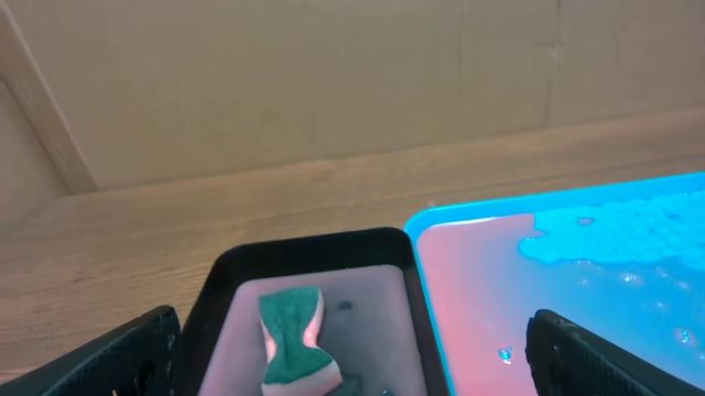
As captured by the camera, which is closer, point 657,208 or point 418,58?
point 657,208

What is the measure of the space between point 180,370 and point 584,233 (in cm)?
38.5

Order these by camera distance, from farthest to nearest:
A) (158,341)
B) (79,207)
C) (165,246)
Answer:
(79,207), (165,246), (158,341)

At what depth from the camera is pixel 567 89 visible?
575 millimetres

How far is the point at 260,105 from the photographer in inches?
22.80

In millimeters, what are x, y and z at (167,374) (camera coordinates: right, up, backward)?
(-47, -44, -89)

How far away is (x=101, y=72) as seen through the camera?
0.551m

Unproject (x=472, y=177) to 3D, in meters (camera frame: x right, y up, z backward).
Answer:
(0.164, 0.030, -0.497)

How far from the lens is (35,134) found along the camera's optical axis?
0.597 metres

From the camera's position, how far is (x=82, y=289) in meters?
0.402

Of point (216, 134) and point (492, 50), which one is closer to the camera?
point (492, 50)

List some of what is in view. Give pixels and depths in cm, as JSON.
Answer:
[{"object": "smaller black tray", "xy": [220, 274], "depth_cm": 34.5}]

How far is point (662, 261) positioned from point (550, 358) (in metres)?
0.321

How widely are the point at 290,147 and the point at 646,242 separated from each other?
49.3 cm

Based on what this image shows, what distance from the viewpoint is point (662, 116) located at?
1.900 feet

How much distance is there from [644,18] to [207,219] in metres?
0.705

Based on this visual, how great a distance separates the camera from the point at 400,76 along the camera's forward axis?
1.841ft

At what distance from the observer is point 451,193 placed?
47.0 centimetres
